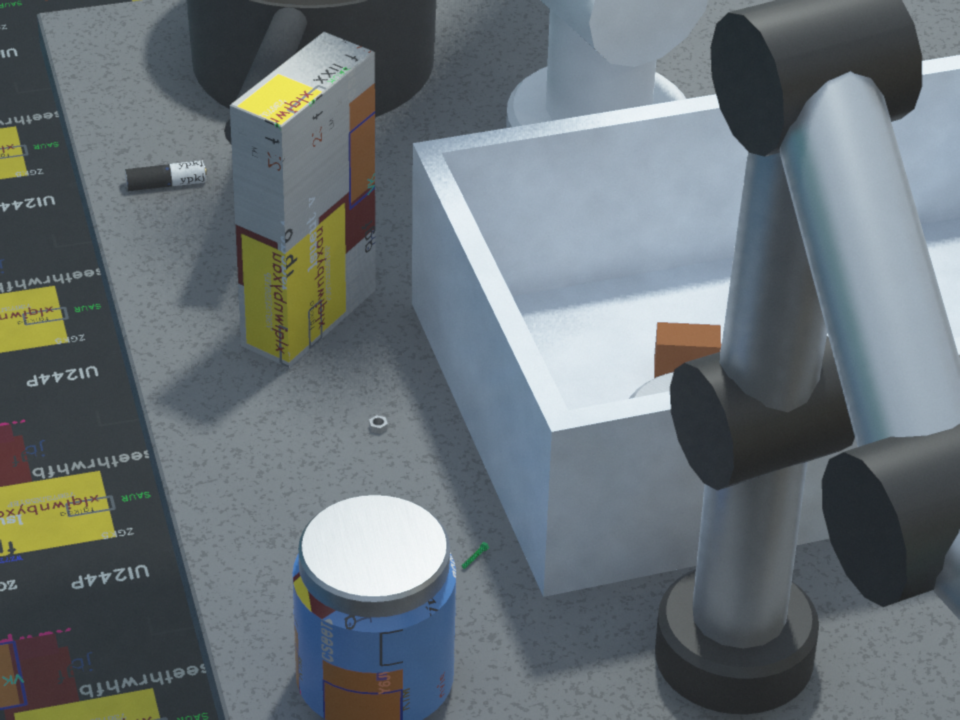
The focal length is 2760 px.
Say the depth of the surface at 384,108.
183 cm
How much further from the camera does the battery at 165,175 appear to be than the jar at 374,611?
40 cm
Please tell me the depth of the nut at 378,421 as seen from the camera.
159 cm
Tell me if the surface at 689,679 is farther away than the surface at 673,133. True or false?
false
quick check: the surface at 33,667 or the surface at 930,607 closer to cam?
the surface at 930,607
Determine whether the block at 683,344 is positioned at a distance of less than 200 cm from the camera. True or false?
true
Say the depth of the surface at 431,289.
162 cm
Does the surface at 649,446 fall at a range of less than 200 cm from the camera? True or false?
true
